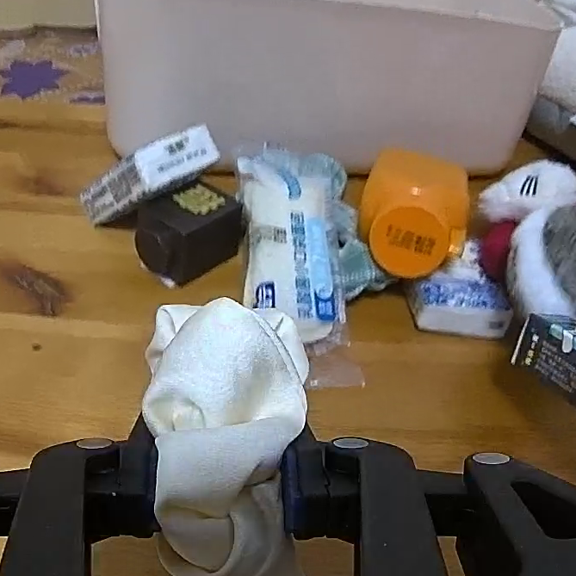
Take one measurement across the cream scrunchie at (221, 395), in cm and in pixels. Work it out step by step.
True size ≈ 2.5 cm
Opposite edges: (154, 443), (288, 446)
Size in the image = √((288 − 154)² + (446 − 443)²) = 134 px
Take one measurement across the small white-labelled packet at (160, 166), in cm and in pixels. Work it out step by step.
True size ≈ 7.8 cm
Opposite edges: (82, 207), (213, 140)
Size in the image = √((213 − 82)² + (207 − 140)²) = 147 px
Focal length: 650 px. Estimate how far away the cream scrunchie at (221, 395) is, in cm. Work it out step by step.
Depth = focal length × true size ÷ size in the image = 650 × 2.5 ÷ 134 = 12.1 cm
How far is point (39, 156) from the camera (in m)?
0.396
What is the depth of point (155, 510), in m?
0.111
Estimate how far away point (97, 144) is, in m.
0.414
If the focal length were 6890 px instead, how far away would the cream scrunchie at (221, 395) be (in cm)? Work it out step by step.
Depth = focal length × true size ÷ size in the image = 6890 × 2.5 ÷ 134 = 128.5 cm
